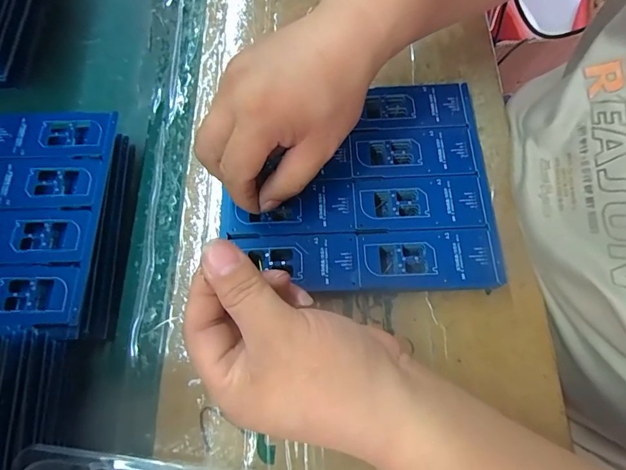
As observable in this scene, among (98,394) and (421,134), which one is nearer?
(98,394)

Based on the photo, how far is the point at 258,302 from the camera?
182 mm

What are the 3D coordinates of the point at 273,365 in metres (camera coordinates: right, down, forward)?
(-0.018, 0.058, 0.176)

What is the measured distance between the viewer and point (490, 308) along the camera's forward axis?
275mm

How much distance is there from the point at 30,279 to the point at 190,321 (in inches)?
5.60

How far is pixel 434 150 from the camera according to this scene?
29.5 centimetres

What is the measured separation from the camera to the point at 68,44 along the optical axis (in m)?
0.367

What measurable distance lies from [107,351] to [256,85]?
0.205m

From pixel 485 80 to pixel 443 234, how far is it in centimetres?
15.6

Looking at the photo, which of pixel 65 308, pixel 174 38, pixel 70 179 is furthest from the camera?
pixel 174 38

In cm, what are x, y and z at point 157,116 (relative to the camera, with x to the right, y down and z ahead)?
(-13.4, -10.3, 34.0)

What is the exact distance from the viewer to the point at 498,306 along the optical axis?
27.5cm

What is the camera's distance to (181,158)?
1.074 feet

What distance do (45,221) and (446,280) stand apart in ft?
0.918

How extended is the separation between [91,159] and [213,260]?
0.567 feet

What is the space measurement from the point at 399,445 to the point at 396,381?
1.06 inches

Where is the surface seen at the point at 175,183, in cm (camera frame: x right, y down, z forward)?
(-11.1, -4.1, 31.8)

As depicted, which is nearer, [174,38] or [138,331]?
[138,331]

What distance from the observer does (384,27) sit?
0.744ft

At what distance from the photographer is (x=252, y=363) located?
18.1 cm

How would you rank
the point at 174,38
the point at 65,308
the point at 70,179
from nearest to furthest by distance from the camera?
1. the point at 65,308
2. the point at 70,179
3. the point at 174,38

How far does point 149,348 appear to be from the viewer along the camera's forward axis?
27.4 cm

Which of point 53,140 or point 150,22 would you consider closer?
point 53,140
